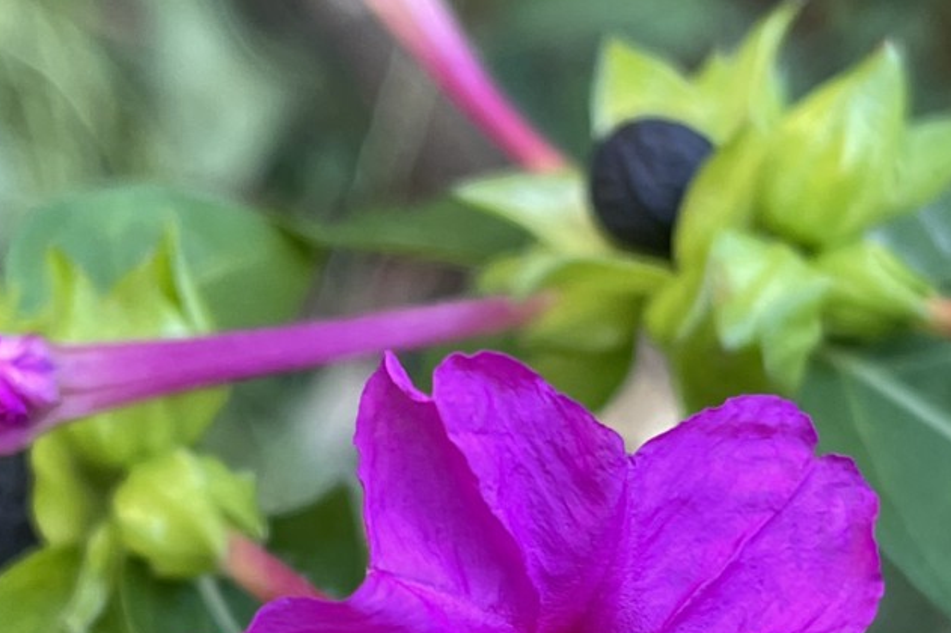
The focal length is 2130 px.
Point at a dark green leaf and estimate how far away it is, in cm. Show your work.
Location: (137, 228)
Opposite edges: (18, 232), (311, 269)
Apparent span = sqrt((311 - 18)**2 + (269 - 232)**2) = 295 px
Real span ~ 1.8 cm
Distance from the camera = focal length * real span / apparent span = 2130 * 1.8 / 295 = 13.0 cm
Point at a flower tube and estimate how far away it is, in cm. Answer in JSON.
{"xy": [190, 365], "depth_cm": 11.0}
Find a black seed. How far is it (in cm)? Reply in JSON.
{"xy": [645, 181], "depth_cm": 11.8}
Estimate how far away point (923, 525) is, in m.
0.119
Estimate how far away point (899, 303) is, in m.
0.116
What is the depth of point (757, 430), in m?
0.100
